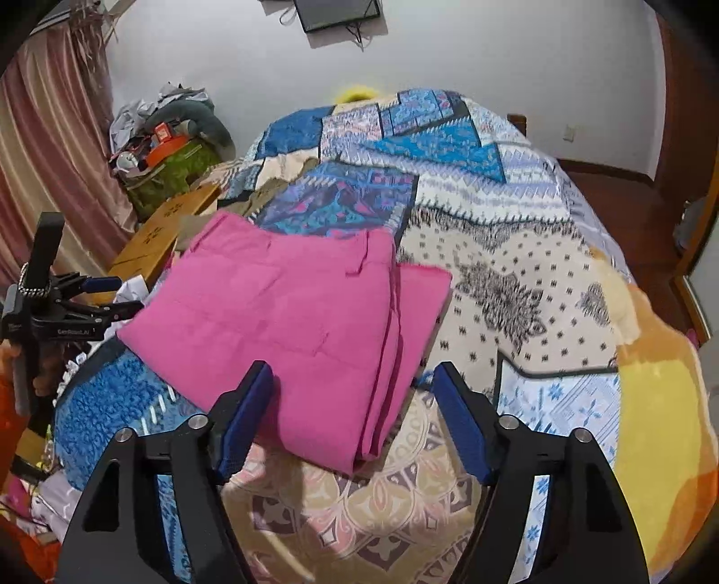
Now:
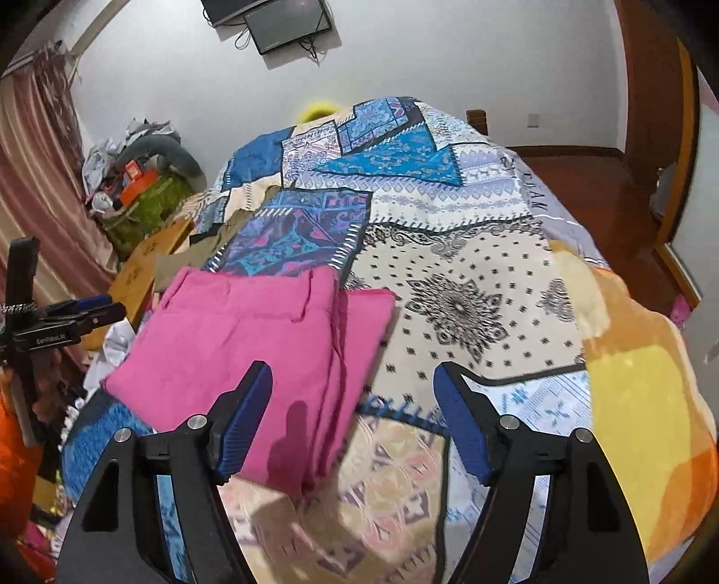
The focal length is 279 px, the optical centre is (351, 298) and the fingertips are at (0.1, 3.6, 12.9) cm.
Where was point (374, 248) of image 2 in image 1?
[418, 228]
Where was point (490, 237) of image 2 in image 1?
[532, 235]
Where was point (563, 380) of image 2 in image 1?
[597, 380]
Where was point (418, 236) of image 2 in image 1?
[462, 223]
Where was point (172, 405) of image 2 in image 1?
[194, 359]
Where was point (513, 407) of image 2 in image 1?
[548, 402]
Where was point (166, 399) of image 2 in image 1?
[187, 351]
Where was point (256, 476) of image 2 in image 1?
[299, 451]
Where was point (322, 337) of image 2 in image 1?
[382, 302]
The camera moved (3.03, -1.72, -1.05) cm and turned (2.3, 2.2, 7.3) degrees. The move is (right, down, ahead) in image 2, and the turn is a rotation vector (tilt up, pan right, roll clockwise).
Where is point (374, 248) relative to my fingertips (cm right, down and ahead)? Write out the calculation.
Same point in image 1: (418, 228)
Lens distortion: too large to triangulate
Depth ≈ 33.3 cm
Right of the camera = (x - centre x) · depth / focal length = (374 - 351) · 33.3 / 279 = 2.7 cm
Down from the camera = (y - centre y) · depth / focal length = (248 - 298) · 33.3 / 279 = -6.0 cm
From the fingertips = (right, down, depth) - fingertips = (2.7, -6.0, 33.3) - (0.1, 3.6, 12.9) = (2.6, -9.6, 20.4) cm
Is that point where the fingertips would close? no
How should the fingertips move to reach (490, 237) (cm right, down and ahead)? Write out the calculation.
Same point in image 1: (532, 235)
Lens distortion: too large to triangulate
Depth ≈ 29.2 cm
Right of the camera ≈ 16.2 cm
Down from the camera ≈ -7.1 cm
From the fingertips = (right, down, depth) - fingertips = (16.2, -7.1, 29.2) - (0.1, 3.6, 12.9) = (16.1, -10.7, 16.3) cm
Is that point where the fingertips would close? no
